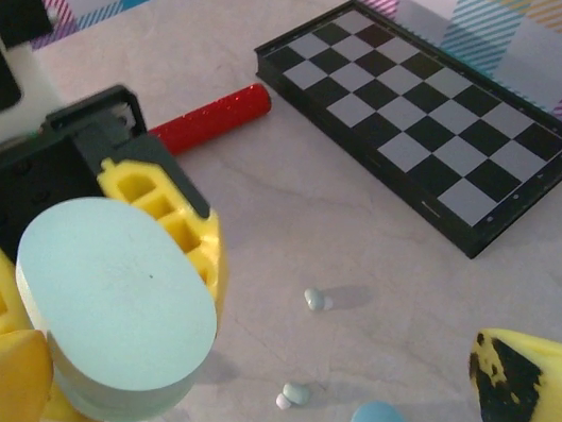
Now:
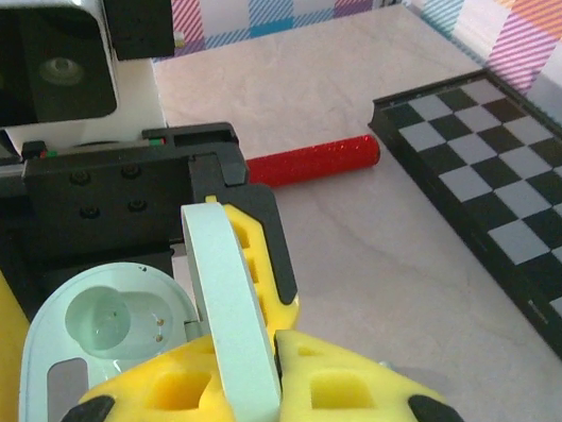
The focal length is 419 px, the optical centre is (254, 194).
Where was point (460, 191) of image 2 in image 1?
[348, 118]
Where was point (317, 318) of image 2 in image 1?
[241, 267]
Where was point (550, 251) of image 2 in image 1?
[432, 153]
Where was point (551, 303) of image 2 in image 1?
[439, 198]
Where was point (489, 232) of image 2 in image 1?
[378, 149]
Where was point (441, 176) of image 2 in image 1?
[329, 108]
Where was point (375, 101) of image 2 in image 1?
[256, 50]
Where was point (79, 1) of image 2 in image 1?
moved
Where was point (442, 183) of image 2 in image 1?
[331, 114]
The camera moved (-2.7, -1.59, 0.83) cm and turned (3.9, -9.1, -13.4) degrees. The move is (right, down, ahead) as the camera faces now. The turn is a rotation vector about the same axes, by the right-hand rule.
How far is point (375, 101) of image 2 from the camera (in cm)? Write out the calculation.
Same point in image 1: (256, 50)
Lens distortion: small
With the camera's turn undone = (256, 50) rotated by (-3.9, 9.1, 13.4) degrees = (352, 91)
Shift in x = 352 - 375 = -23 px
Pixels from centre = 352 - 254 = 98 px
Depth = (focal length * move right - pixels from centre * move ahead) / shift = (419 * (-2.7) - 98 * 0.83) / (-23) = (-1131.3 - 81.34) / (-23) = -1212.64 / (-23) = 52.7 cm
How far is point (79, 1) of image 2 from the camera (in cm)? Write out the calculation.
Same point in image 1: it moved, so can't triangulate
Depth by eye ≈ 8.3 cm
